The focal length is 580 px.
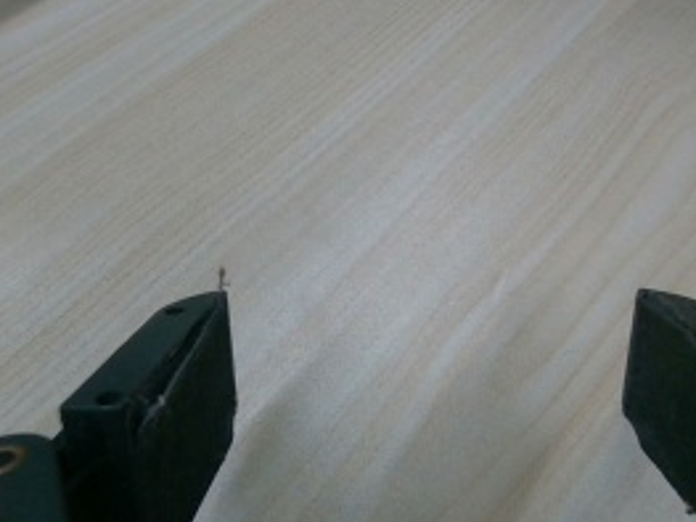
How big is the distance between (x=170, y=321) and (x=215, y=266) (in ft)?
0.176

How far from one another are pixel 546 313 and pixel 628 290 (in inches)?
0.86

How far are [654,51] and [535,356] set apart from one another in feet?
0.366

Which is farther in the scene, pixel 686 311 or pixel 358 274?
pixel 358 274

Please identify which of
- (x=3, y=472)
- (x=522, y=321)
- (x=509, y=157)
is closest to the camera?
(x=3, y=472)

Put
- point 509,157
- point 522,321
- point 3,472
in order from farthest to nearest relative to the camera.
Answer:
point 509,157, point 522,321, point 3,472

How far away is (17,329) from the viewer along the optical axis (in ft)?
0.433

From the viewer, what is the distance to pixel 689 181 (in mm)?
149

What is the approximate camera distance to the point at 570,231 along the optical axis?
142mm

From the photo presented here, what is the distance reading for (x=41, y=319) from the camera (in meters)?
0.133

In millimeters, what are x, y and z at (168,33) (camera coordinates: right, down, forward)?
(-53, -68, 178)

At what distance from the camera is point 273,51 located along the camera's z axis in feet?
0.570

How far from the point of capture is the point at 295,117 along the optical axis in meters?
0.161

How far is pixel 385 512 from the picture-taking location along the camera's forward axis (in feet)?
0.365

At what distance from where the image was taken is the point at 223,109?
163 mm

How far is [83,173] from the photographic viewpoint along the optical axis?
153mm

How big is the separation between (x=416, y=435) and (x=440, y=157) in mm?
74

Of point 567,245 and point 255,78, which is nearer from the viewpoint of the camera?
point 567,245

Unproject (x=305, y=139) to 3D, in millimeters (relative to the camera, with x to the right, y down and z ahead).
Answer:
(-11, -33, 157)

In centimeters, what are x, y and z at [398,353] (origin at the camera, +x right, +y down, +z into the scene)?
(1.1, 2.1, 12.7)

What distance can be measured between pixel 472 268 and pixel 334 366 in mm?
41

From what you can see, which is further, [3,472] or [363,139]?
[363,139]

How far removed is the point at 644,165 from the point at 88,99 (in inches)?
6.06
